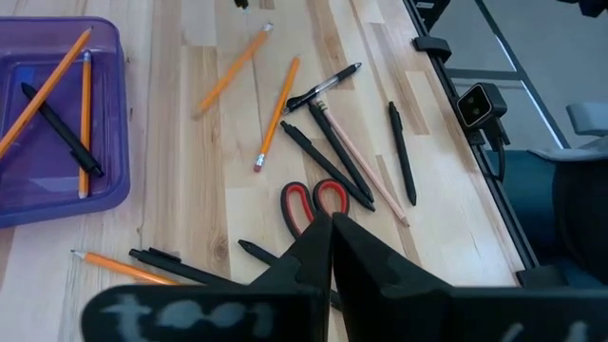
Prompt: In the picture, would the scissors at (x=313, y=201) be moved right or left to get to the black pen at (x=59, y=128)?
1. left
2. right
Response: 1

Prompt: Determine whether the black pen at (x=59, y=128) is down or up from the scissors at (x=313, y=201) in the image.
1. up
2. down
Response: 1

